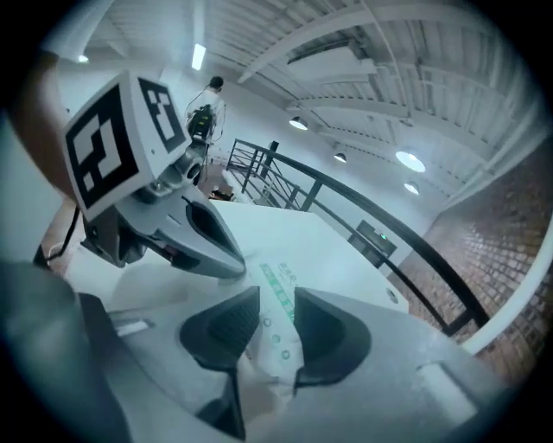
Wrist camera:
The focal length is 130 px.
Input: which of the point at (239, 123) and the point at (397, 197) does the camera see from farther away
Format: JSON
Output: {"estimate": "point at (397, 197)"}
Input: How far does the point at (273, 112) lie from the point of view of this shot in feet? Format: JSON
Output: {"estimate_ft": 12.3}
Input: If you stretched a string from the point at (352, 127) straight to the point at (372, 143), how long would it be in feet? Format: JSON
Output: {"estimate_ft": 2.8}
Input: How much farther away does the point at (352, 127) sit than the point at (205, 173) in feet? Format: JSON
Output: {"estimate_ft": 3.1}
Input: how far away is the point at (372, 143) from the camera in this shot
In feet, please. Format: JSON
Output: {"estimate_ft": 11.4}
